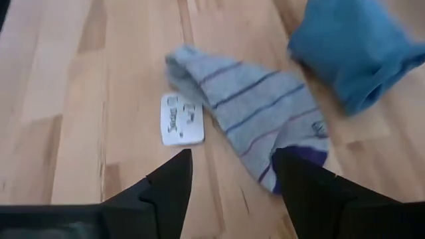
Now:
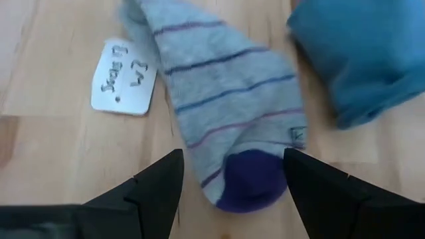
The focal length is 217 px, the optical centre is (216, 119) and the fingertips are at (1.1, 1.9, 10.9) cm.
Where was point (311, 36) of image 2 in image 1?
[308, 53]
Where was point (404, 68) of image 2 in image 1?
[379, 61]
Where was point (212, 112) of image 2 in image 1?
[251, 127]
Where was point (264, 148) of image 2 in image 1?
[298, 143]
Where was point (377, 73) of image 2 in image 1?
[361, 69]
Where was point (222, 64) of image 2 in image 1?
[250, 91]
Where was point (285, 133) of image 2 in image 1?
[310, 128]
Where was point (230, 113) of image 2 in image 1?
[265, 124]
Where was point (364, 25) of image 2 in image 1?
[344, 37]
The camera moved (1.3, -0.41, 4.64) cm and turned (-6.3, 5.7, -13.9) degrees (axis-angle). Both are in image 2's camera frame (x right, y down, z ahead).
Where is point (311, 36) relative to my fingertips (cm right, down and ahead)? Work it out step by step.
In image 1: (308, 53)
Lens distortion: small, but the shift is too small to rely on once the turn is undone
Depth by eye ~ 12.7 cm
Right of the camera = (x - centre x) * depth / focal length = (311 - 216) * 12.7 / 217 = 5.6 cm
Down from the camera = (y - centre y) * depth / focal length = (36 - 119) * 12.7 / 217 = -4.9 cm
From the fingertips = (right, down, depth) - fingertips = (5.6, -4.9, 12.7) - (1.1, 1.9, 10.9) = (4.5, -6.8, 1.8) cm
If I closed now, would that point be between the fingertips? no
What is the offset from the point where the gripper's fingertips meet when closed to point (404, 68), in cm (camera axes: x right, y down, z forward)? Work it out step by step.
In image 1: (379, 61)
Lens distortion: small
With the camera's turn undone = (379, 61) rotated by (6.3, -5.7, 13.9) degrees = (362, 77)
Disparity in x = 362 - 404 = -42 px
Pixels from centre = 362 - 216 = 146 px
Depth = (focal length * move right - pixels from centre * move ahead) / disparity = (217 * 1.3 - 146 * 4.64) / (-42) = (282.1 - 677.44) / (-42) = -395.34 / (-42) = 9.4 cm
Right of the camera ~ 8.3 cm
Down from the camera ~ -2.2 cm
From the fingertips = (right, down, depth) - fingertips = (8.3, -2.2, 9.4) - (1.1, 1.9, 10.9) = (7.2, -4.1, -1.5) cm
If I closed now, would that point be between the fingertips? no
